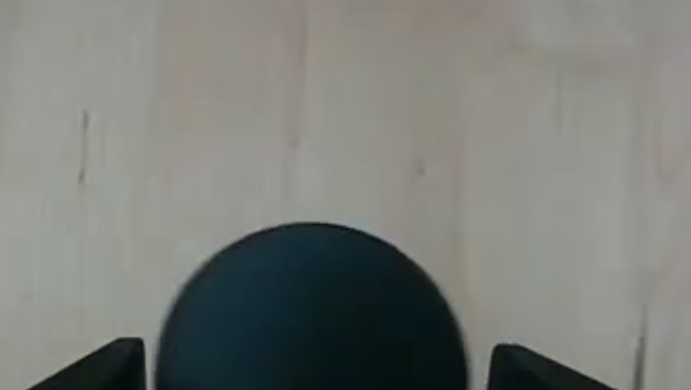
Along the camera's viewing axis, the small black-topped sand timer seen at (x=312, y=380) is 9.5 cm out.
Going straight from the small black-topped sand timer seen at (x=312, y=380) to the point at (x=196, y=209) covers 11.5 cm.
distance from the tabletop seen at (x=626, y=119) to the point at (x=614, y=283) is roughly 4.7 cm
The camera depth at the tabletop seen at (x=626, y=119) is 20.9 cm.
Seen from the camera, the point at (x=614, y=283) lies at a depth of 20.0 cm.
The estimated depth of the point at (x=148, y=57) from the camera is 20.9 cm.
The point at (x=483, y=313) is at a depth of 19.7 cm.
The camera sees the point at (x=173, y=203) at a depth of 20.1 cm.
